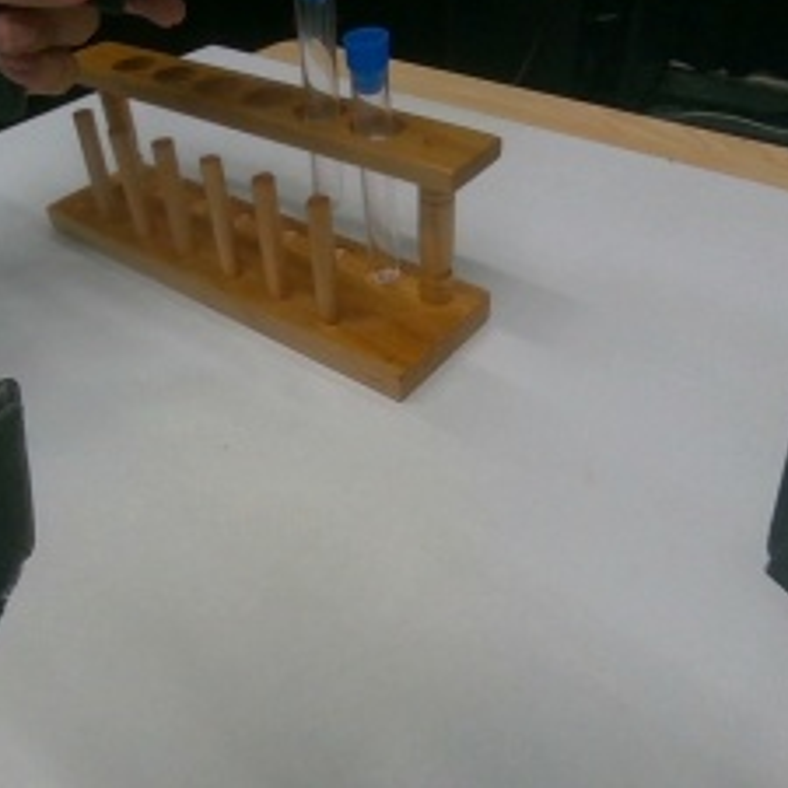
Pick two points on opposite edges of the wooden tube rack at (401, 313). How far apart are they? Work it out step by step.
Real size ≈ 10.2 cm
Edges: (246, 324), (304, 93)
Size in the image = √((304 - 246)² + (324 - 93)²) = 238 px
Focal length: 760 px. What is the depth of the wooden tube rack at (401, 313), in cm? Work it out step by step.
Depth = focal length · real size / size in the image = 760 · 10.2 / 238 = 32.6 cm
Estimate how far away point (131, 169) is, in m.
0.381
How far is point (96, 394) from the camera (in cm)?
32.0
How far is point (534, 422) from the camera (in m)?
0.290
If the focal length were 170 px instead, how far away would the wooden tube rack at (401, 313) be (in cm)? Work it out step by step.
Depth = focal length · real size / size in the image = 170 · 10.2 / 238 = 7.3 cm
